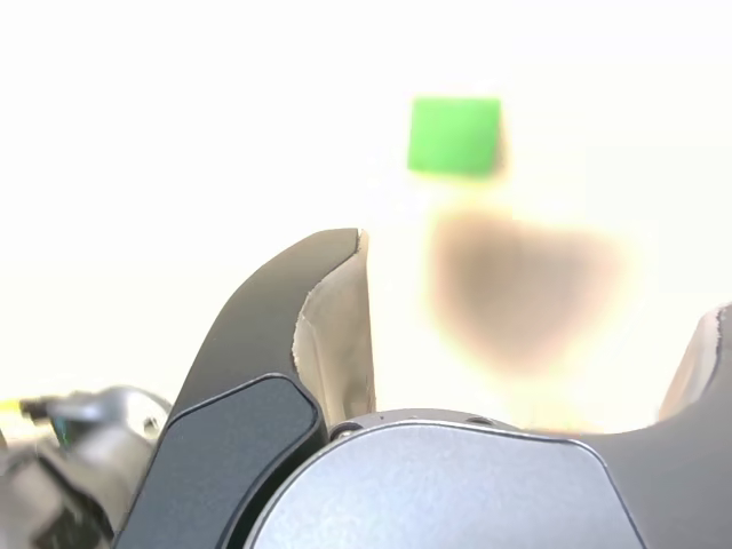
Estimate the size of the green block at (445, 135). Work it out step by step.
True size ≈ 4.2 cm
Endpoints: (410, 134), (497, 138)
Apparent size = √((497 - 410)² + (138 - 134)²) = 87 px
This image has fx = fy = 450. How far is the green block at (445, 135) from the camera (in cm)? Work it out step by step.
Depth = focal length · true size / apparent size = 450 · 4.2 / 87 = 21.7 cm
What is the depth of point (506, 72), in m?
0.203
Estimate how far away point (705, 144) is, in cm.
19.4
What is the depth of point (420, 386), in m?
0.291
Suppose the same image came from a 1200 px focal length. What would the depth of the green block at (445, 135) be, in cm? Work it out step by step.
Depth = focal length · true size / apparent size = 1200 · 4.2 / 87 = 57.9 cm
